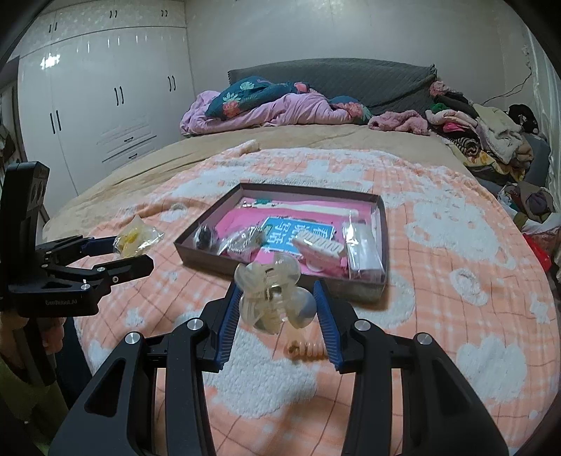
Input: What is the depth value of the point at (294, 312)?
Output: It's 0.099m away.
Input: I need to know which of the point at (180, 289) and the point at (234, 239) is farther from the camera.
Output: The point at (234, 239) is further away.
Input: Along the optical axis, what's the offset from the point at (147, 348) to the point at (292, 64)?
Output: Just about 1.628m.
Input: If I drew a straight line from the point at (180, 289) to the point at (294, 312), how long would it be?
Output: 0.235m or so.
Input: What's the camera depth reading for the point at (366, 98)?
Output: Its depth is about 1.540m.
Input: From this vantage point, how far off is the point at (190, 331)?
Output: 0.069m or so.
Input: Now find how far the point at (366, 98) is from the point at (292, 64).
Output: About 0.825m, straight-line.
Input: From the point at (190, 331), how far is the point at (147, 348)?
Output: Close to 0.020m.
